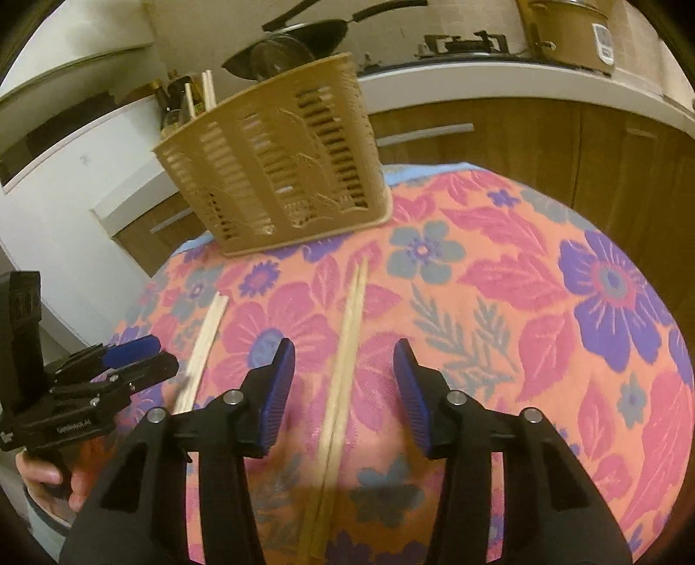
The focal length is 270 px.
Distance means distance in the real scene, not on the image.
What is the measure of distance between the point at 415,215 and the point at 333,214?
0.071m

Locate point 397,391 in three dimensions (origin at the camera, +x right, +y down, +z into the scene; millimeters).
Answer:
(27, 57, 132)

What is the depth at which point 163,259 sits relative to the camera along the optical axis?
20.61 inches

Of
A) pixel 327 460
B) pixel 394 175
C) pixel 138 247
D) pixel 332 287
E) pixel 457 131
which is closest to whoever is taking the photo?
pixel 327 460

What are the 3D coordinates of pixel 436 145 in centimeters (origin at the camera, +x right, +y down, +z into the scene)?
(13.0, -20.0, 33.4)

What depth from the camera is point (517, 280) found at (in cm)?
15.0

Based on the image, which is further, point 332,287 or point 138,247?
point 138,247

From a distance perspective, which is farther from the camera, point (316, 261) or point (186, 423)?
point (316, 261)

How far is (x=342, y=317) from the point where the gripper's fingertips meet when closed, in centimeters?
4.8

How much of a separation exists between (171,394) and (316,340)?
0.443 feet

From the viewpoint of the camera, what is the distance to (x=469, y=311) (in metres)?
0.148

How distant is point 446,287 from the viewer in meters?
0.164

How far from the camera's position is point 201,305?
0.231m

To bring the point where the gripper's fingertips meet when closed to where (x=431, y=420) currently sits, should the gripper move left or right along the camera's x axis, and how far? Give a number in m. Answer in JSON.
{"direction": "right", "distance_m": 0.025}

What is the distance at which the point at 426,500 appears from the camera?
0.089 metres

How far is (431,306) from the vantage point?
16.0cm

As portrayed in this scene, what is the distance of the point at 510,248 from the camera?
0.549 feet

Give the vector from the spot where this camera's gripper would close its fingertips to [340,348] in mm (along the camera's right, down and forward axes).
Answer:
(-5, 3, 29)

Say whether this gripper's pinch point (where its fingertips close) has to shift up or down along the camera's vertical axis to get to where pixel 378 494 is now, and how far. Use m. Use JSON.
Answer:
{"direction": "down", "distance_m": 0.064}

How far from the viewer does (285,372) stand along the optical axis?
10.8 cm

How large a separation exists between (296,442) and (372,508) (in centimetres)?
5.5

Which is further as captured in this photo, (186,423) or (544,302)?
(544,302)

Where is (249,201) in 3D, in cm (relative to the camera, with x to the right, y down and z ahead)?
(-8.4, -7.1, 21.3)

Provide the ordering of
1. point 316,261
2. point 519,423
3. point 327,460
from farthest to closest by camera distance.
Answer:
point 316,261 > point 327,460 > point 519,423

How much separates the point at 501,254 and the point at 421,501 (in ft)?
0.534

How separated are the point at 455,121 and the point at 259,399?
39.0 centimetres

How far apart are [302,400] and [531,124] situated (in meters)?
0.464
